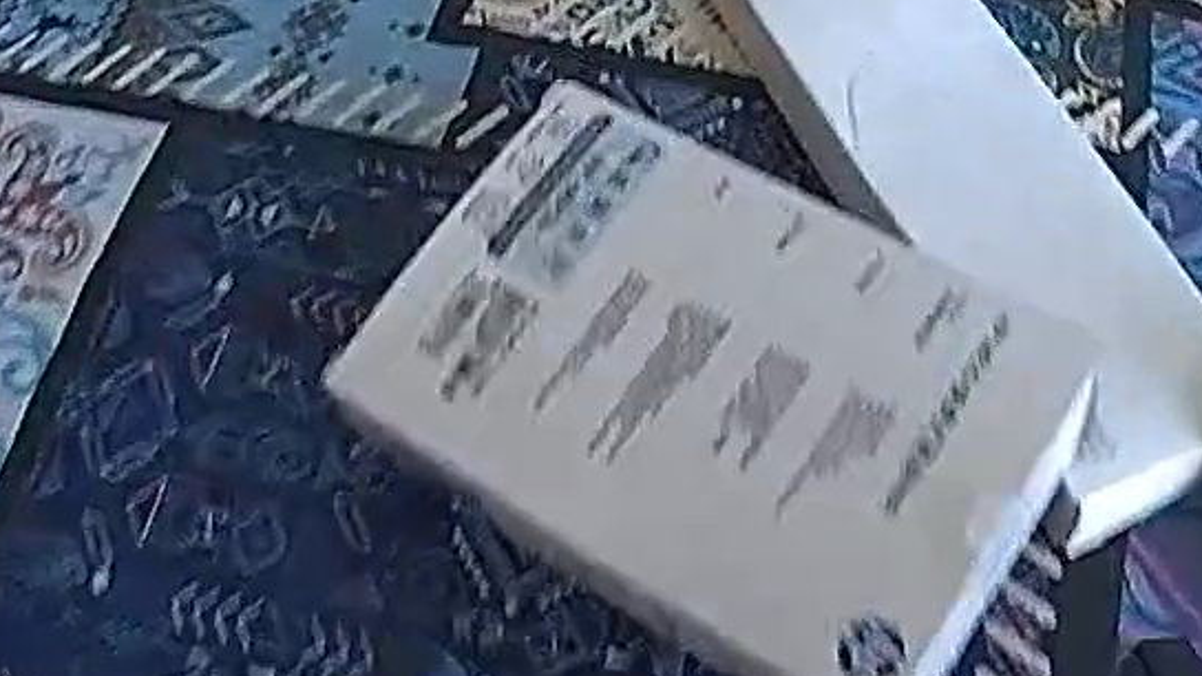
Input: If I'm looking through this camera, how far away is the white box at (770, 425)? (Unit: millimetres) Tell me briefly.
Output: The white box at (770, 425) is at a depth of 210 mm.
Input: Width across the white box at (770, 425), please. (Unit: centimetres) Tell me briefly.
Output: The white box at (770, 425) has a width of 7.4 cm.
